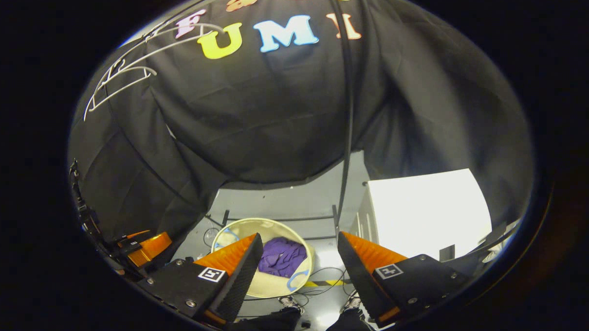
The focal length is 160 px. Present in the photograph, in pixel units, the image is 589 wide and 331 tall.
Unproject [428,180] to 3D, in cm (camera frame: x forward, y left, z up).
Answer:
(39.3, -46.5, -5.8)

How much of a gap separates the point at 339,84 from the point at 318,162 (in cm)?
64.9

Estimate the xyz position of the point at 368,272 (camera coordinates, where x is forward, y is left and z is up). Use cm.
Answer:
(6.9, -4.7, -7.9)

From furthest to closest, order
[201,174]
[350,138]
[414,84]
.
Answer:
[201,174] → [414,84] → [350,138]

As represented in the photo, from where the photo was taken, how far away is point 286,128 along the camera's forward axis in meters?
0.997

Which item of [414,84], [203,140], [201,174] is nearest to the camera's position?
[414,84]

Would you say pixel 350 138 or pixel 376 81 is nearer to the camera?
pixel 350 138

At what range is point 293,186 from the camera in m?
1.162

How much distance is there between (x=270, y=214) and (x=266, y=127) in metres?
0.669

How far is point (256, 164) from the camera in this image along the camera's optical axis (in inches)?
45.12

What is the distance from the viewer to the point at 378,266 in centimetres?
7.3

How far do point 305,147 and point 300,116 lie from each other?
0.250 m

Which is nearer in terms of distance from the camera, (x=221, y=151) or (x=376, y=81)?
(x=376, y=81)

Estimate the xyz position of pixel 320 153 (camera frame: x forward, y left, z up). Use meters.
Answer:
(1.130, -0.188, 0.097)

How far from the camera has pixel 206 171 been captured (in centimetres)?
115.2

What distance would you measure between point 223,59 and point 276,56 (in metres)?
0.344

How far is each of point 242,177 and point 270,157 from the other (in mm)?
337

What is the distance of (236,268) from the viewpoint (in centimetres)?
8.0

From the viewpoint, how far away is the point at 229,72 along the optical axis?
0.750 m

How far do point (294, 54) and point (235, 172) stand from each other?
1066 millimetres

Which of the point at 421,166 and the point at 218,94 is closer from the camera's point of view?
the point at 421,166

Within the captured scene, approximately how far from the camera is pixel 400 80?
598 mm

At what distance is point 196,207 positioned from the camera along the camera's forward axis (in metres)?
1.074
